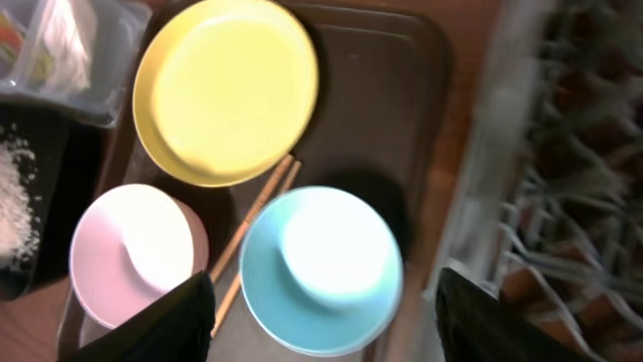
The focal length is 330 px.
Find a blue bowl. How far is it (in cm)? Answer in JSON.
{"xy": [322, 266], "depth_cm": 27.8}
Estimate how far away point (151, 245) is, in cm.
30.9
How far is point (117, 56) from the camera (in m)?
0.34
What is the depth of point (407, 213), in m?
0.27
